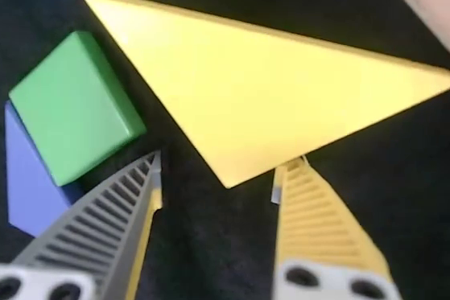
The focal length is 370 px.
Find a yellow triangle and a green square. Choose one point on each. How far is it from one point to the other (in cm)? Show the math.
Yellow triangle: at (259, 96), depth ≈ 10.3 cm
Green square: at (78, 115), depth ≈ 11.5 cm
Difference in the image plane ≈ 5.5 cm
Depth difference = 11.5 - 10.3 = 1.2 cm
Total distance = √(difference in the image plane² + depth difference²) = √(5.5² + 1.2²) = 5.6 cm
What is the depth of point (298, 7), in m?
0.102
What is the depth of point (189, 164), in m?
0.123
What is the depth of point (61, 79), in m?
0.113
